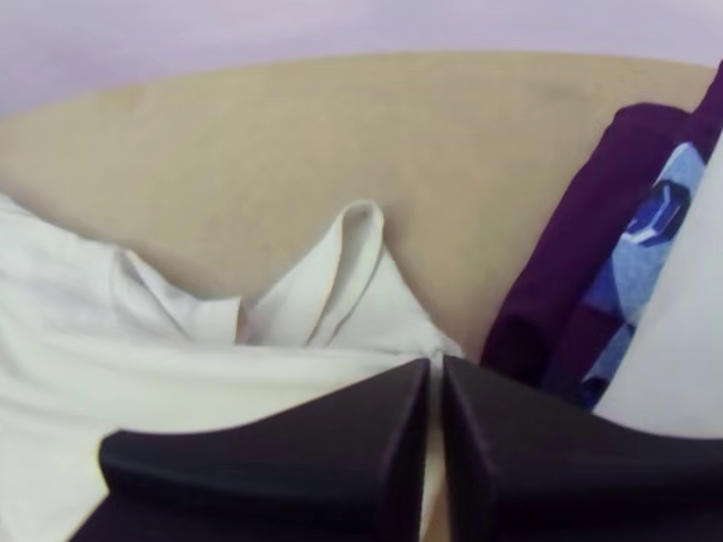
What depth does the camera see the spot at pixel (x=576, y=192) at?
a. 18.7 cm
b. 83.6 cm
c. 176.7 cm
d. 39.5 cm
a
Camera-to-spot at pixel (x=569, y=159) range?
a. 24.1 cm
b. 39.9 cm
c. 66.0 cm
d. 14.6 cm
a
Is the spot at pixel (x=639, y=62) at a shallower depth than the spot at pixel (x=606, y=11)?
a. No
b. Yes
b
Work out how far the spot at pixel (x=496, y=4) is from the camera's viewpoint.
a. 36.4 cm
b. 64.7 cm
a
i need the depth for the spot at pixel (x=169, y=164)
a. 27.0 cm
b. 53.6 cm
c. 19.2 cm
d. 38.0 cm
a
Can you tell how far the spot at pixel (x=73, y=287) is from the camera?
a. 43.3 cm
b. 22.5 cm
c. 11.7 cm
b
